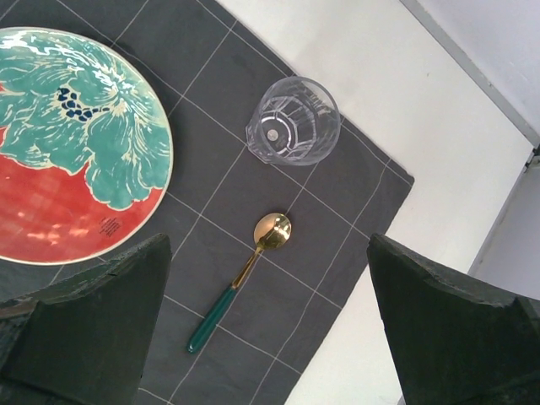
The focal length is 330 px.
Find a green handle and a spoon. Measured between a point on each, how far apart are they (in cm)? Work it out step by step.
Green handle: pixel (207, 326), depth: about 36.9 cm
Spoon: pixel (272, 229), depth: about 37.2 cm
Offset across the image: about 13.2 cm
Depth offset = 37.2 - 36.9 = 0.3 cm
Straight-line distance = sqrt(offset across the image^2 + depth offset^2) = sqrt(13.2^2 + 0.3^2) = 13.2 cm
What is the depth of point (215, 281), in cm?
37.6
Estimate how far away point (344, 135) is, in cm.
42.3
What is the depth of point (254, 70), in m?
0.385
